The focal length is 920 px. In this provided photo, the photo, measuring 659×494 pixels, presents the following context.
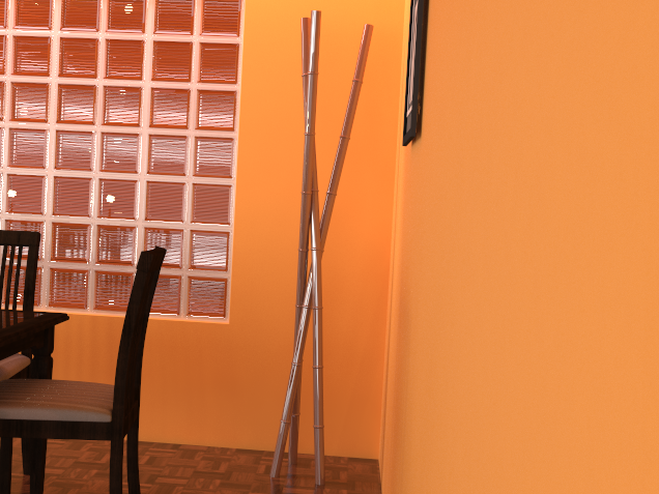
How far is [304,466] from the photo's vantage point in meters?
3.29

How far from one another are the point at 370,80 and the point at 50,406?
175cm

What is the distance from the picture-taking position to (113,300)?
3.47 m

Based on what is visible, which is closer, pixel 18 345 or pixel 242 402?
pixel 18 345

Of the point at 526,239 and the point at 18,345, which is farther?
the point at 18,345

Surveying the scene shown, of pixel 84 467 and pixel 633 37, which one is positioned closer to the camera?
pixel 633 37

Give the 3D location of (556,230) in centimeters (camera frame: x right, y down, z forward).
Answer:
(16, -1, 68)

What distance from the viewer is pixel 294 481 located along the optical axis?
3112 millimetres

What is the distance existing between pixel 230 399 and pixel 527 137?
110 inches

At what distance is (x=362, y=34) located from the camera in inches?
133

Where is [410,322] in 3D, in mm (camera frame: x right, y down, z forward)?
(186, 174, 2135)

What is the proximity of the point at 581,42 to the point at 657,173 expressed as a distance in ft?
0.65

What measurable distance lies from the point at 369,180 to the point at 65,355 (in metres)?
1.33

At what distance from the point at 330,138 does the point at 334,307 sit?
0.63m

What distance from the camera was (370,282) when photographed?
3.42 metres

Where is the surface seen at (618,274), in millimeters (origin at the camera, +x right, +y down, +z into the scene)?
(158, 15, 518)

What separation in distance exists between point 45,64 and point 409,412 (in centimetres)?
217

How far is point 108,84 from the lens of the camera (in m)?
3.42

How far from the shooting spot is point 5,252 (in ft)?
9.70

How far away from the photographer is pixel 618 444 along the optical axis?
1.65 ft

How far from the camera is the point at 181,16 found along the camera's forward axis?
341 centimetres

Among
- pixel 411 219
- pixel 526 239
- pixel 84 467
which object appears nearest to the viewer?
pixel 526 239

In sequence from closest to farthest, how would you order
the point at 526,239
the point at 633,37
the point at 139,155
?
the point at 633,37 → the point at 526,239 → the point at 139,155
